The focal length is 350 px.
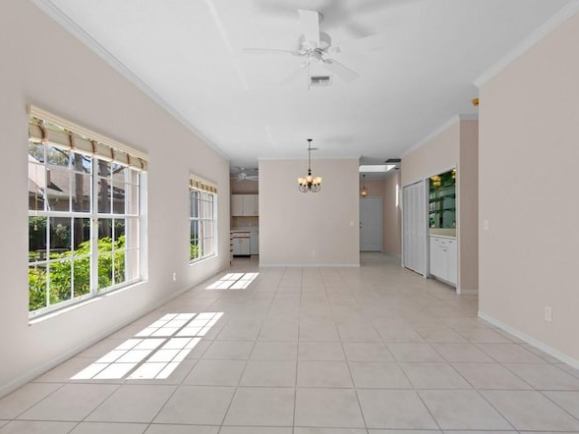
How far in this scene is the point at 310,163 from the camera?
8867 mm

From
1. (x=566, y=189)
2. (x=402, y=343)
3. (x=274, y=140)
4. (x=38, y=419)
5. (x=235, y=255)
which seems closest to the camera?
(x=38, y=419)

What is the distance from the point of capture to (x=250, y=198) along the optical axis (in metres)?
11.6

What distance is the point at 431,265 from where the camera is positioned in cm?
685

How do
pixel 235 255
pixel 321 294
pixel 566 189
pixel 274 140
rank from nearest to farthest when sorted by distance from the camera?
pixel 566 189, pixel 321 294, pixel 274 140, pixel 235 255

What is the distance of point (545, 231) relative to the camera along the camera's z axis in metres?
2.98

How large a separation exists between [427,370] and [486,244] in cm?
195

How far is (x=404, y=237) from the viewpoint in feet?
28.1

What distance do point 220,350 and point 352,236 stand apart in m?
6.16

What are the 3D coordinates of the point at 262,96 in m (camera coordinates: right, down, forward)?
(-0.35, -1.59, 4.60)

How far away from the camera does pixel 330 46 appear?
321 cm

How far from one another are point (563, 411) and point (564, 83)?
243cm

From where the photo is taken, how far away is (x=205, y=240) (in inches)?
294

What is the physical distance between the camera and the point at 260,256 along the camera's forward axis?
29.2 ft

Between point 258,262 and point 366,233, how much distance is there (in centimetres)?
465

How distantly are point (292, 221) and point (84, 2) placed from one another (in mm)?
6692

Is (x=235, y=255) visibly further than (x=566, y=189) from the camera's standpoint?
Yes

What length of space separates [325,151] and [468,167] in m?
3.44

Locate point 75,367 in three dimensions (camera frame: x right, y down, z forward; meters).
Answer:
(-1.69, 1.19, 2.74)

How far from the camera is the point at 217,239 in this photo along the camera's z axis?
26.4 feet

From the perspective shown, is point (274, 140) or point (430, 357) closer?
point (430, 357)

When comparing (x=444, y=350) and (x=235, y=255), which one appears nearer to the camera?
(x=444, y=350)

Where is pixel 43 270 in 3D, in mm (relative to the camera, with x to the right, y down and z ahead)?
(-1941, 424, 2758)
